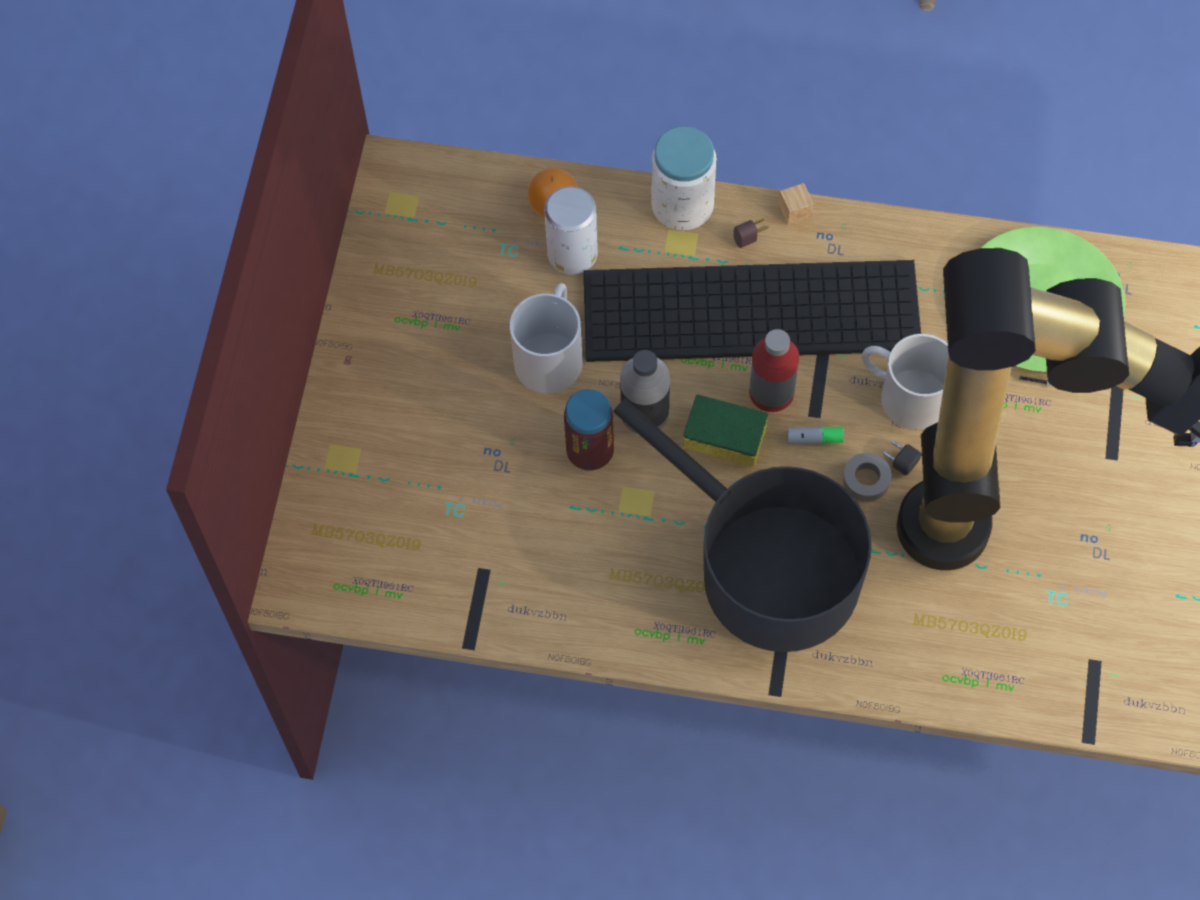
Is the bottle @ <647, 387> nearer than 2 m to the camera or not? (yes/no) No
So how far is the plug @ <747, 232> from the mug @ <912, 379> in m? 0.29 m
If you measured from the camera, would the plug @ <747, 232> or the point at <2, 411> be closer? The plug @ <747, 232>
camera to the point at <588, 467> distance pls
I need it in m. 2.92 m
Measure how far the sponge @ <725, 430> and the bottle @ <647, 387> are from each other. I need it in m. 0.13 m
